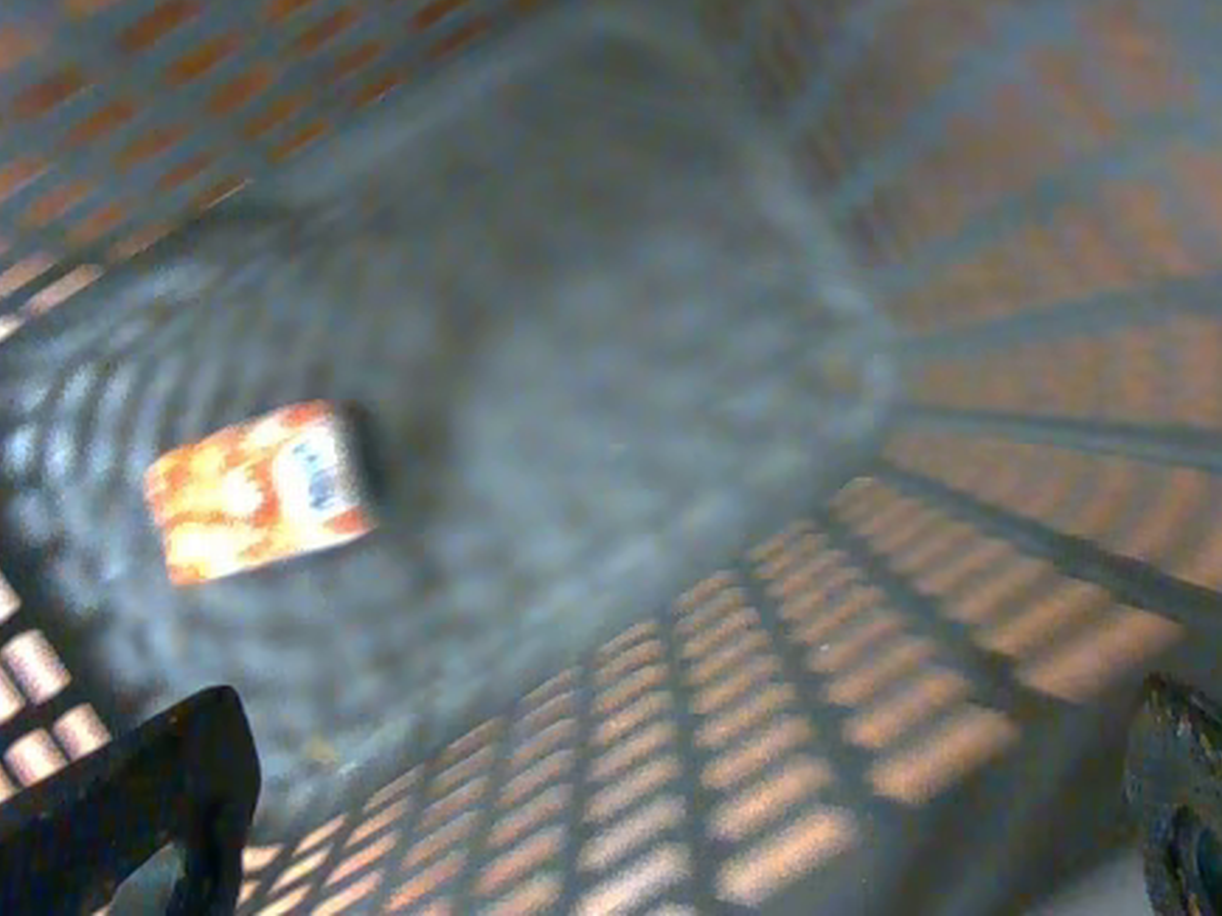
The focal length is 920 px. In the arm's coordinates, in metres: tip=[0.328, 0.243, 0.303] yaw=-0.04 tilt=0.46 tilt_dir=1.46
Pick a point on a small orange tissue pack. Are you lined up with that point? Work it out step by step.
Small orange tissue pack: pixel (254, 493)
Going straight down, the gripper lands at: (669, 495)
Error right in the image ≈ -0.159 m
Error up in the image ≈ 0.002 m
Image right, in the arm's axes = (cos(yaw), sin(yaw)) = (cos(-0.04), sin(-0.04)) = (0.999, -0.040)
Image up, in the arm's axes = (-sin(yaw), cos(yaw)) = (0.040, 0.999)
Move = error right · image right + error up · image up = -0.159 · (0.999, -0.040) + 0.002 · (0.040, 0.999) = (-0.159, 0.008) m
New position = tip + move = (0.328, 0.243) + (-0.159, 0.008) = (0.169, 0.251) m
Length of the move = √((-0.159)² + 0.008²) = 0.159 m
Lined up (within 0.02 m)? 0.159 ≥ 0.02, so no
